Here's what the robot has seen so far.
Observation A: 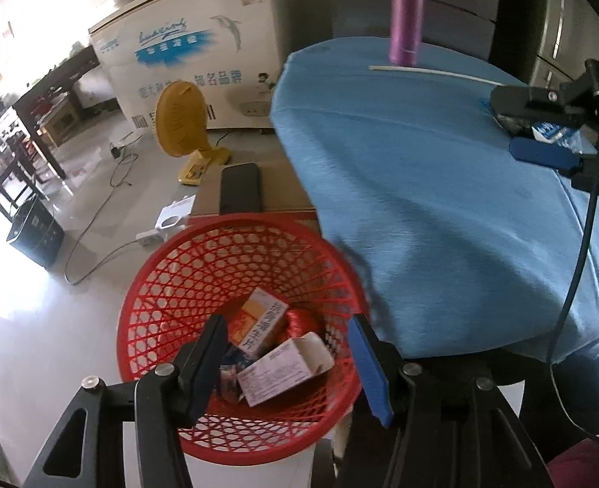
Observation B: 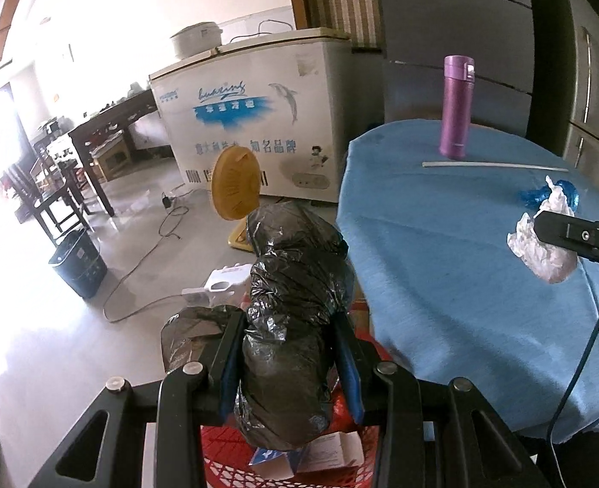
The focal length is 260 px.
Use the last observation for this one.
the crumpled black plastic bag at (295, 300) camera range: 4.1 inches
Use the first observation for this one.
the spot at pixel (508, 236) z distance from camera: 7.1 inches
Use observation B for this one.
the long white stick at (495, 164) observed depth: 17.4 inches
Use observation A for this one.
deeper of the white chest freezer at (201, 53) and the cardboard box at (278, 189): The white chest freezer
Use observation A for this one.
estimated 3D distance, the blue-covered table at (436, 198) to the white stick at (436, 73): 15.4 inches
